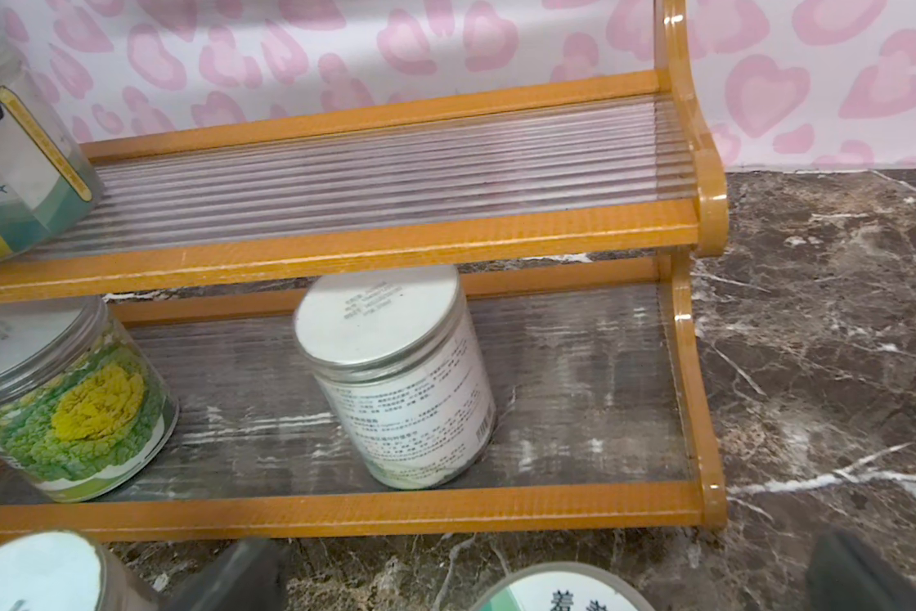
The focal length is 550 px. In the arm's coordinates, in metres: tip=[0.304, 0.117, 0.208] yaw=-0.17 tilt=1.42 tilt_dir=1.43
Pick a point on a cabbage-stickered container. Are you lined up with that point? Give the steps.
Cabbage-stickered container: pixel (55, 410)
Spot straight below the gripper: below the image
Error right in the image ≈ -0.286 m
Error up in the image ≈ 0.149 m
Image right, in the arm's axes = (cos(yaw), sin(yaw)) = (cos(-0.17), sin(-0.17)) = (0.986, -0.169)
Image up, in the arm's axes = (-sin(yaw), cos(yaw)) = (0.169, 0.986)
Move = error right × image right + error up × image up = -0.286 × (0.986, -0.169) + 0.149 × (0.169, 0.986) = (-0.257, 0.195) m
New position = tip + move = (0.304, 0.117) + (-0.257, 0.195) = (0.047, 0.312) m
Distance to move = √((-0.257)² + 0.195²) = 0.323 m
Lined up (within 0.02 m)? 0.323 ≥ 0.02, so no
